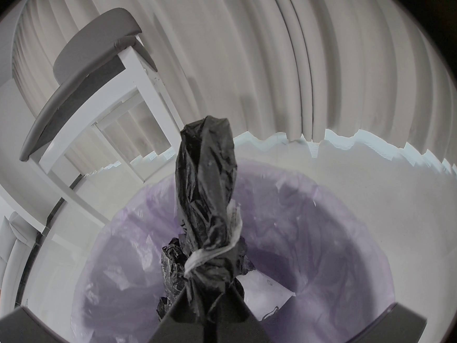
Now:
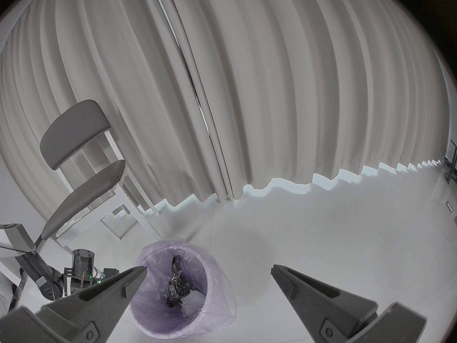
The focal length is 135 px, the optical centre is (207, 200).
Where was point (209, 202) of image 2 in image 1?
[270, 143]
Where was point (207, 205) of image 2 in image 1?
[268, 148]
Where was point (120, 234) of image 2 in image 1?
[145, 176]
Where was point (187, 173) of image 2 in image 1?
[246, 91]
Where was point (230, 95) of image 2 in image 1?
out of view
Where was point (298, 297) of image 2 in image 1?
on the gripper
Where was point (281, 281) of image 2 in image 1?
on the gripper
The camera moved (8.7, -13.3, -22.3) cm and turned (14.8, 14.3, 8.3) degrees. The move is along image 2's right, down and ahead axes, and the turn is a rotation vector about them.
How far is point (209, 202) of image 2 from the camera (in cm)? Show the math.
Match in image 1: (270, 143)
Lens distortion: too large to triangulate
Depth ≈ 84.5 cm
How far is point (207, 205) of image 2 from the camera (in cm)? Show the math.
Match in image 1: (268, 148)
Lens distortion: too large to triangulate
Depth ≈ 81.9 cm
